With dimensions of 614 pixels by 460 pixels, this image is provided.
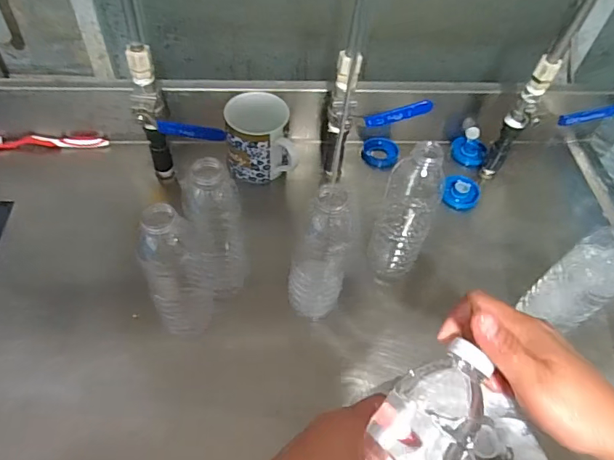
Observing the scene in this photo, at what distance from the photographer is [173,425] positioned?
51.3cm

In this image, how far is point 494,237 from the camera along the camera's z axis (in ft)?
2.892

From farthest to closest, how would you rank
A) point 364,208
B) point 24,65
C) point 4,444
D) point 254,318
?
point 24,65, point 364,208, point 254,318, point 4,444

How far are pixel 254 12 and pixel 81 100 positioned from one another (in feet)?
0.938

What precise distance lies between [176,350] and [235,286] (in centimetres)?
10.1

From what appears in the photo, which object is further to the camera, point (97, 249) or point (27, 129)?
point (27, 129)

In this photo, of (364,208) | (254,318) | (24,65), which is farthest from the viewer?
(24,65)

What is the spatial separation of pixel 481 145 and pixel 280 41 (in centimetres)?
35.8

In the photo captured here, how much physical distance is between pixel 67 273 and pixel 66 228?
77mm

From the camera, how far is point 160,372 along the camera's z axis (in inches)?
20.85

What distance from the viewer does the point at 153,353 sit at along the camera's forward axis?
53.7 centimetres

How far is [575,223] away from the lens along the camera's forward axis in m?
0.802

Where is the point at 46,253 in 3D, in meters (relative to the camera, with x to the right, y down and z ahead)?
(-0.339, 0.031, 0.613)

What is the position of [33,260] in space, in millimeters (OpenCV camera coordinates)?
(-351, 39, 602)

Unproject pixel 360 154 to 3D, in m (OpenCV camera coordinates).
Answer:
(0.085, -0.120, 0.759)

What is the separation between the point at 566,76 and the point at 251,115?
494 millimetres

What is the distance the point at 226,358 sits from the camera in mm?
564

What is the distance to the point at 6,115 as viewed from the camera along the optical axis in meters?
0.700

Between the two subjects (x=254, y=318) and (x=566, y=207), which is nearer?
(x=254, y=318)

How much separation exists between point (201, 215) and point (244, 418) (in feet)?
0.817

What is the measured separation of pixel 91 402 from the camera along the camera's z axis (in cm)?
50.6

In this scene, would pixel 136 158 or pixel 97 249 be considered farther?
pixel 136 158

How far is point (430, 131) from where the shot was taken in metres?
0.814
